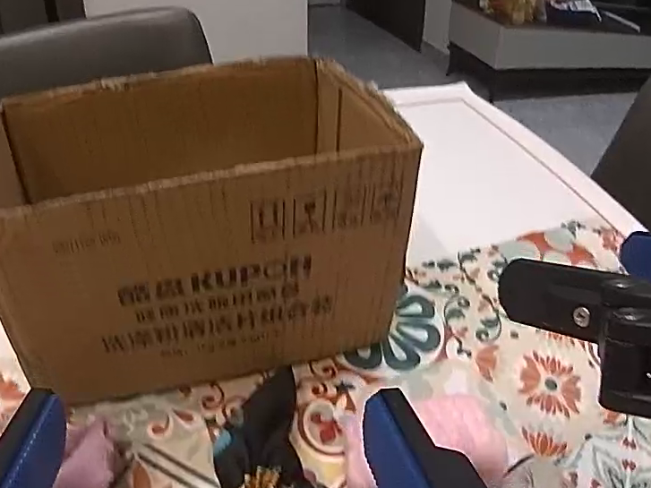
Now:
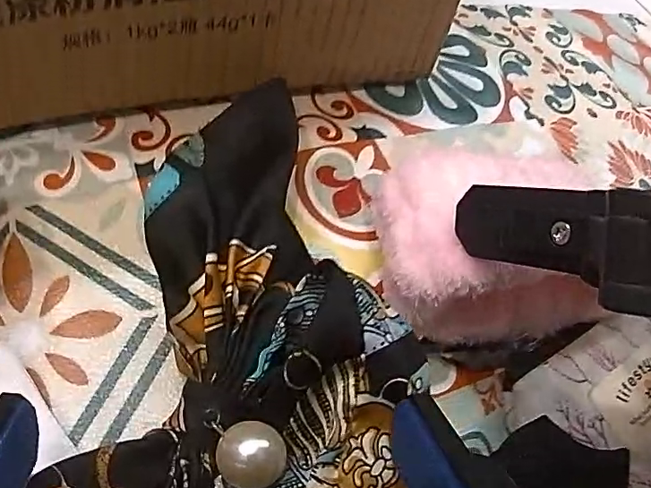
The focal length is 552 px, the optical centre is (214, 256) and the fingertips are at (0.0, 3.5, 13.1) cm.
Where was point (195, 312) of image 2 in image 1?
out of view
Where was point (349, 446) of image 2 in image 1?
out of view
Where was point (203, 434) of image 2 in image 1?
out of view
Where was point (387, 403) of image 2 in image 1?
out of view
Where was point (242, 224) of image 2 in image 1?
[264, 455]
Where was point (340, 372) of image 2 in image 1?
out of view
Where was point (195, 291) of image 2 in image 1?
out of view
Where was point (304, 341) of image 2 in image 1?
out of view
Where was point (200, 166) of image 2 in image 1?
[240, 427]
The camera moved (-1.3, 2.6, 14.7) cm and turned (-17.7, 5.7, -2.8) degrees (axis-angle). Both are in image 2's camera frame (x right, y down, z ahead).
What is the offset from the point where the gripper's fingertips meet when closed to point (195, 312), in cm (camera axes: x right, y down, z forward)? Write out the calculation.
Same point in image 1: out of view, so can't triangulate
Depth ≈ 13.7 cm
Right of the camera = (x - centre x) × depth / focal length = (195 - 214) × 13.7 / 552 = -0.5 cm
Down from the camera = (y - centre y) × depth / focal length = (312 - 256) × 13.7 / 552 = 1.4 cm
From the fingertips = (right, down, depth) - fingertips = (-0.5, 1.4, 13.7) - (0.0, 3.5, 13.1) = (-0.5, -2.1, 0.6) cm
Between the fingers? no
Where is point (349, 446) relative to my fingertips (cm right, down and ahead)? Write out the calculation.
Same point in image 1: out of view, so can't triangulate
Depth ≈ 11.6 cm
Right of the camera ≈ 3.0 cm
Down from the camera ≈ 4.3 cm
From the fingertips = (right, down, depth) - fingertips = (3.0, 4.3, 11.6) - (0.0, 3.5, 13.1) = (3.0, 0.8, -1.5) cm
Between the fingers? maybe
